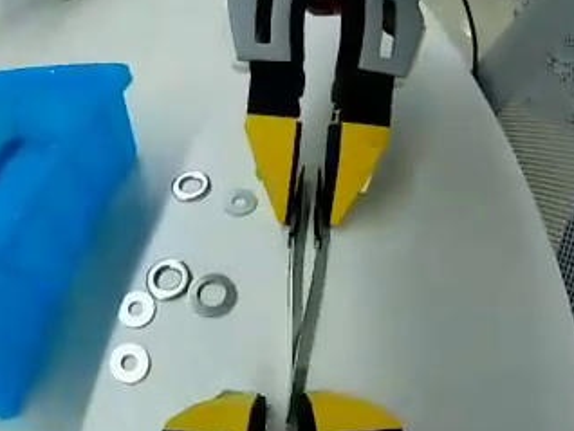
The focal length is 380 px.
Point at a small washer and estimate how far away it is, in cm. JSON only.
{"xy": [165, 293], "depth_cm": 14.8}
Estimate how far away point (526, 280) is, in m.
0.15
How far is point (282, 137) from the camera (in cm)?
14.8
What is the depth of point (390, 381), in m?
0.13
